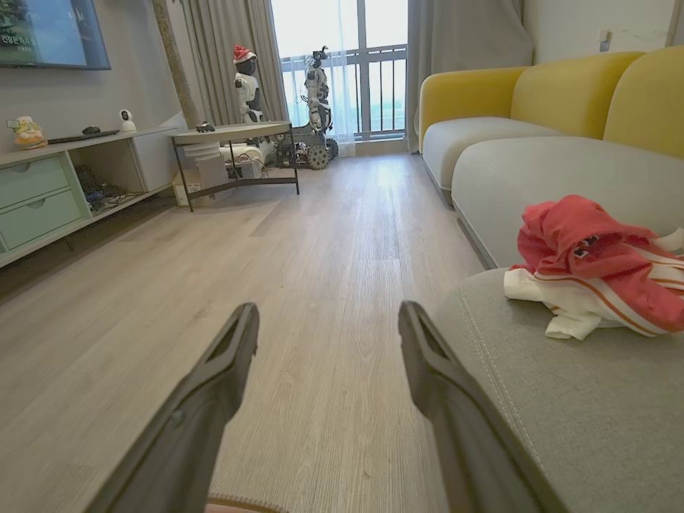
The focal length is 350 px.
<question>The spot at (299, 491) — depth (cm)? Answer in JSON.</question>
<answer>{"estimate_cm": 59.4}</answer>
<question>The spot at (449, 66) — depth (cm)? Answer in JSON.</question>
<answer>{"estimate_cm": 319.7}</answer>
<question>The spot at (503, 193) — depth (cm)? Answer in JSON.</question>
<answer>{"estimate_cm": 101.1}</answer>
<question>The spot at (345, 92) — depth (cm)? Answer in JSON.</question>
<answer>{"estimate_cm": 361.0}</answer>
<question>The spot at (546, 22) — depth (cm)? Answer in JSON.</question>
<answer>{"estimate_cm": 265.9}</answer>
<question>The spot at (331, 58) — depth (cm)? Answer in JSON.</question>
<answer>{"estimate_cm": 351.3}</answer>
